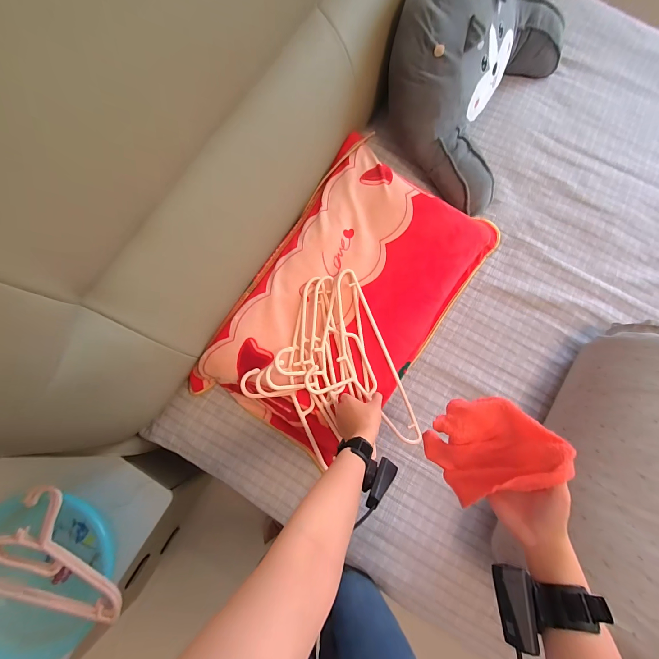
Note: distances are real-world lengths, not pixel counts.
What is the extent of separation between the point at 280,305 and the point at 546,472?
0.515m

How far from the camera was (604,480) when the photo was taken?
0.520m

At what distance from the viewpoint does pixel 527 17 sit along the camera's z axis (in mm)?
816

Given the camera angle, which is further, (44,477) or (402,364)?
(44,477)

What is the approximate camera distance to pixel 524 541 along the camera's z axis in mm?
363

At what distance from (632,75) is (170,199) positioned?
1.349 meters

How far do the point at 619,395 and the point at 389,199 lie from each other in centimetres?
60.8

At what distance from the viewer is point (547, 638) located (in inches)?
12.62

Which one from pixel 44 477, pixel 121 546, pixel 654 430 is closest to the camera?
pixel 654 430

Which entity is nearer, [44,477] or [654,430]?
[654,430]

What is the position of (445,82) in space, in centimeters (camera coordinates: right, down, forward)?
(25.3, -54.0, 68.1)

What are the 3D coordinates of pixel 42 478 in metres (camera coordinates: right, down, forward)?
(-0.805, 0.417, 0.874)

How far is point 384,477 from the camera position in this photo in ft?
1.506

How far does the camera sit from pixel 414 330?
2.250 feet

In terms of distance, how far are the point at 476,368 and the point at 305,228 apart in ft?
1.711

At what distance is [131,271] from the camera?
1.650 ft

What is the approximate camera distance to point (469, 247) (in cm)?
71.8

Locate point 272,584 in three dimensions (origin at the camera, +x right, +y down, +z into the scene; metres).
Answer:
(-0.046, 0.206, 0.252)

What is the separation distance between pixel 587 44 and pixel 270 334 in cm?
129.5

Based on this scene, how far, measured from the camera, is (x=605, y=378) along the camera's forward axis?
2.050 feet

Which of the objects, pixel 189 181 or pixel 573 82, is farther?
pixel 573 82

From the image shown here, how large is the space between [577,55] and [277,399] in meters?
1.318

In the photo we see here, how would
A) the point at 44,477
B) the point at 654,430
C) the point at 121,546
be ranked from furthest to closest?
the point at 44,477 > the point at 121,546 > the point at 654,430
